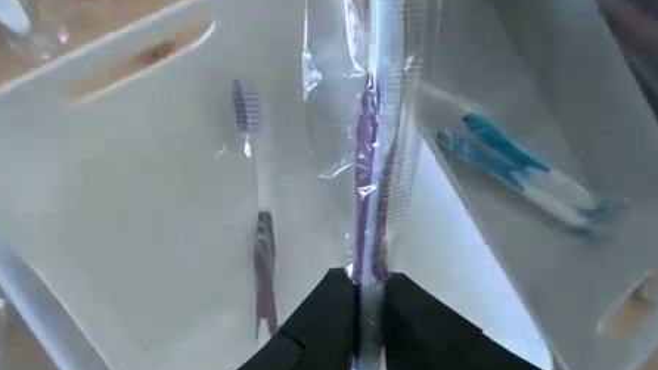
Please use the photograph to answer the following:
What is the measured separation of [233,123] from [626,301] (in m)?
0.208

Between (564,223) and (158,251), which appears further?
(564,223)

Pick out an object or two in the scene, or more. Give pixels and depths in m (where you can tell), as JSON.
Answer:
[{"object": "white tray", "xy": [140, 145], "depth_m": 0.210}, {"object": "wrapped purple toothbrush", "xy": [368, 114]}]

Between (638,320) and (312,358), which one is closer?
(312,358)

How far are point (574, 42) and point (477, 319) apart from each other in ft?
0.529

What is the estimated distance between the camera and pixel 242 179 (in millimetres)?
223

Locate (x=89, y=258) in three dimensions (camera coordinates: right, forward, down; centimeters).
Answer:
(-10.3, 20.0, 3.2)

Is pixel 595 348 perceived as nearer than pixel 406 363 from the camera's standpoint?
No

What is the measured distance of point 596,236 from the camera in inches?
11.18

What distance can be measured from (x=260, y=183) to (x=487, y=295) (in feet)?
0.365

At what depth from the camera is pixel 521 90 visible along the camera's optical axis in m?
0.285

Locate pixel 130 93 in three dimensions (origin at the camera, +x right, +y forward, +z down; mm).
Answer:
(-83, 201, -38)

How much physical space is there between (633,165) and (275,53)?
209 millimetres

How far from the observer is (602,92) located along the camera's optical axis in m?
0.262

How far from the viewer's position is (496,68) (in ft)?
0.919

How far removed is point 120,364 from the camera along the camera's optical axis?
19.8 cm

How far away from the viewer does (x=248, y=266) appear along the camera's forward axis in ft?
0.723

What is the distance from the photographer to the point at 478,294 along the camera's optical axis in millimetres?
195
